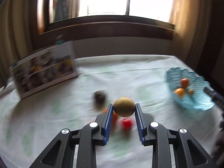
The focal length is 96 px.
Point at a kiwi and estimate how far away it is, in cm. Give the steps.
Position in the image: (124, 107)
Edges: (122, 97), (126, 117)
Span in pixels = sqrt((126 - 122)^2 + (117 - 97)^2) = 20 px
Real span ≈ 2.5 cm
Depth = focal length * real span / span in pixels = 96 * 2.5 / 20 = 12.0 cm
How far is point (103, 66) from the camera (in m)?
0.412
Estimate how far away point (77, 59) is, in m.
0.403
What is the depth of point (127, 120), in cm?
19.9
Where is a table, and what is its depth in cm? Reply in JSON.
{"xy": [47, 111], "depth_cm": 20.7}
